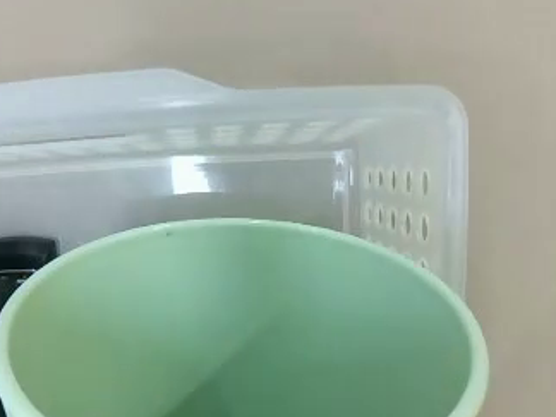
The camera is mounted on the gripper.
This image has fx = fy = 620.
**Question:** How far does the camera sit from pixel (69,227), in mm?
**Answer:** Approx. 219 mm

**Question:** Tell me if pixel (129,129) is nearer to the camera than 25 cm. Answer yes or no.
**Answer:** Yes

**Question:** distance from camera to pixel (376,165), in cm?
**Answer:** Approx. 19.7 cm

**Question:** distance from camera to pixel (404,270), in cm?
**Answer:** Approx. 11.3 cm

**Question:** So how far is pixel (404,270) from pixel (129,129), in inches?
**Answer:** Approx. 3.2 in

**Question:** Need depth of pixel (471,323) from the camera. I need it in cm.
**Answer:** Approx. 9.6 cm

